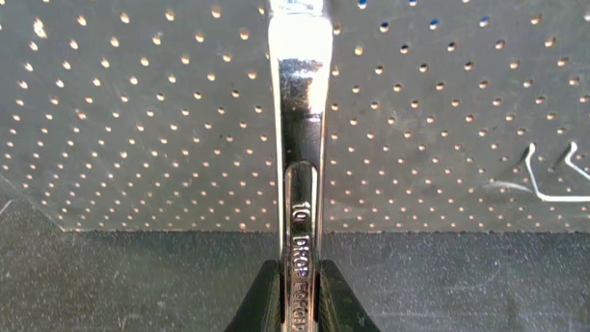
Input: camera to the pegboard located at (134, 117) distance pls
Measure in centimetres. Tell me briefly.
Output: Around 22.4cm.
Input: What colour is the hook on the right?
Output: The hook is white.
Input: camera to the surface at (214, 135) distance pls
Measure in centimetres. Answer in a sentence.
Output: It's about 23.4cm away.
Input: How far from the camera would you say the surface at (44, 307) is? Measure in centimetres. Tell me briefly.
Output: 30.2cm or so.
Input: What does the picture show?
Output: A shiny metal wrench is held upright in a dark gripper in front of a grey pegboard with a white hook on the right.
